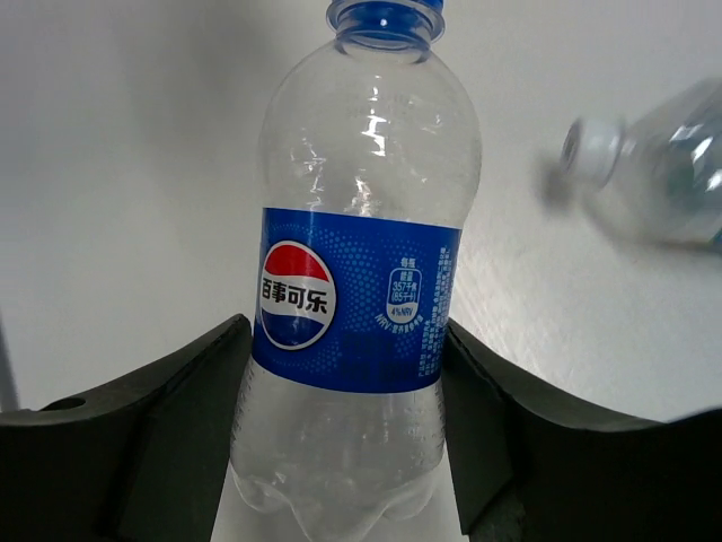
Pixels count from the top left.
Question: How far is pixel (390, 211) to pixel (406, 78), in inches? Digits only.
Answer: 1.4

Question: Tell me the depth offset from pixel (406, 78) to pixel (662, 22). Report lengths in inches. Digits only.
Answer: 5.8

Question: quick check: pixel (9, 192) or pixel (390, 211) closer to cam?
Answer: pixel (390, 211)

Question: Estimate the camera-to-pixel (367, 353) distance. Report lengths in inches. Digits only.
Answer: 4.0

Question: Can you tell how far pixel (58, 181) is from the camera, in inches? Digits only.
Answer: 11.1

